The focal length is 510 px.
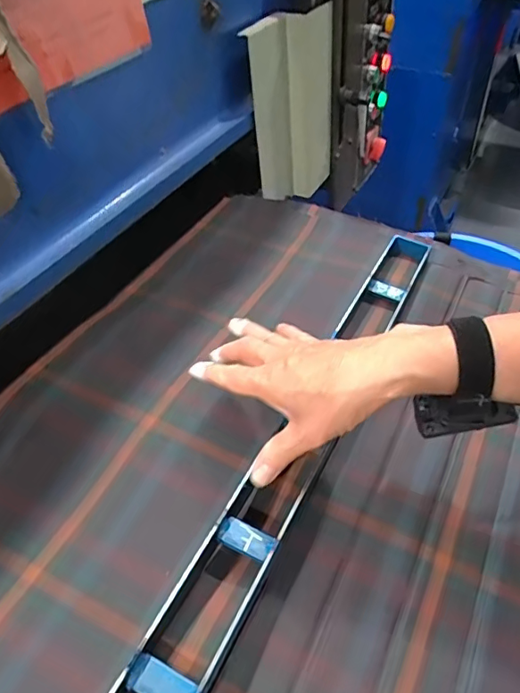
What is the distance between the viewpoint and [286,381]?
362mm

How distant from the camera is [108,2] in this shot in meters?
0.469

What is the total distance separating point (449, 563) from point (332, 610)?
0.322 ft

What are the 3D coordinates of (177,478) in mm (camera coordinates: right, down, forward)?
(-67, 110, 436)

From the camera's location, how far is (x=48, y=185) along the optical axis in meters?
0.479

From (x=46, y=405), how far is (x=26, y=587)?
159mm

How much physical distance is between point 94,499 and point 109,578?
64mm

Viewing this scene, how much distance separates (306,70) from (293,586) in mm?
670

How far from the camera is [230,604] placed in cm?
36.3

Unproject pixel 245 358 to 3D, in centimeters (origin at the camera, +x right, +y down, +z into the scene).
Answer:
(-1.1, 1.0, 42.5)

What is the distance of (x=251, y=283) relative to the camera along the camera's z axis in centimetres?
60.7

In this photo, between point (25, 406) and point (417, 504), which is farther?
point (25, 406)

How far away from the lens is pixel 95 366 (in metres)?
0.523

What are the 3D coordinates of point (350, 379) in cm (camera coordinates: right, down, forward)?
(6.0, 2.1, 33.1)

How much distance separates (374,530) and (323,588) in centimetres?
6.1

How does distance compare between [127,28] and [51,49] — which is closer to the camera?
[51,49]

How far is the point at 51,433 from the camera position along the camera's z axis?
472 millimetres

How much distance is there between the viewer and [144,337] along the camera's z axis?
556 millimetres

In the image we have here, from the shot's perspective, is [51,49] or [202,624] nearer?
[202,624]

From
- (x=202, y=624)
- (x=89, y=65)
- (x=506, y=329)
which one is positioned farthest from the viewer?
(x=89, y=65)

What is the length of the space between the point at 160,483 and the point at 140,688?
0.494 feet

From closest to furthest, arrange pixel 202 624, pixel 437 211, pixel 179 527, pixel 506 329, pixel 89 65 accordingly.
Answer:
pixel 506 329 < pixel 202 624 < pixel 179 527 < pixel 89 65 < pixel 437 211

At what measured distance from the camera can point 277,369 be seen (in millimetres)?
373
